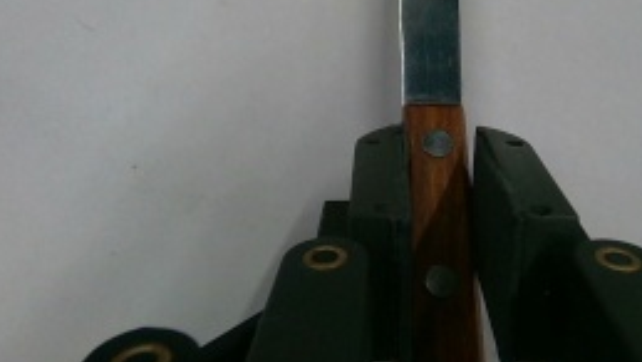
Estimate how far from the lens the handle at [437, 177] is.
Along the camera's viewing axis, the handle at [437, 177] is 3.7 in out.

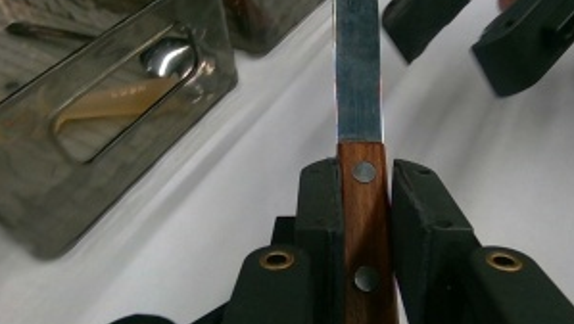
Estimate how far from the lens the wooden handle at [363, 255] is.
Along the camera's viewing axis, the wooden handle at [363, 255] is 3.5 in out.

